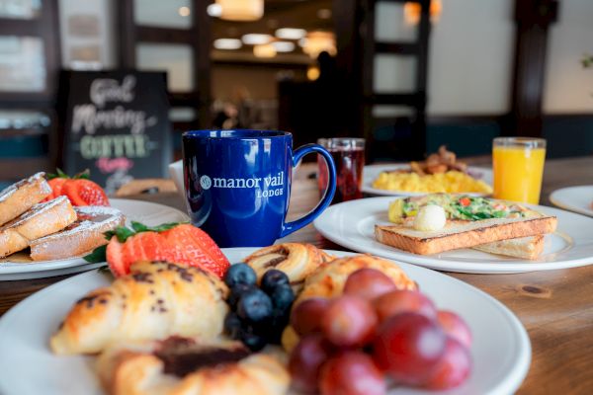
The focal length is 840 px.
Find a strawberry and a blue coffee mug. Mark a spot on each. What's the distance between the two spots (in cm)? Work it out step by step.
Strawberry: pixel (163, 248), depth ≈ 48.8 cm
Blue coffee mug: pixel (246, 184), depth ≈ 58.3 cm
Difference in the image plane ≈ 5.7 cm
Depth difference = 58.3 - 48.8 = 9.5 cm
Total distance = √(difference in the image plane² + depth difference²) = √(5.7² + 9.5²) = 11.1 cm
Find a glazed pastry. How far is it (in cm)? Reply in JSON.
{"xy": [145, 309], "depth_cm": 42.2}
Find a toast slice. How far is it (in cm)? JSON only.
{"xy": [462, 233], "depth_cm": 62.5}
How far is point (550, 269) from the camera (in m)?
0.57
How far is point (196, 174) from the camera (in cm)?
59.3
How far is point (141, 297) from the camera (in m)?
0.42
